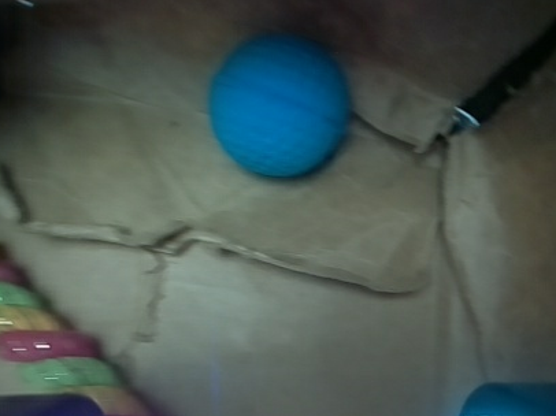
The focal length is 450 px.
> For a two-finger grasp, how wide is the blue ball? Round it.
About 4 centimeters
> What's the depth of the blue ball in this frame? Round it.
About 12 centimeters
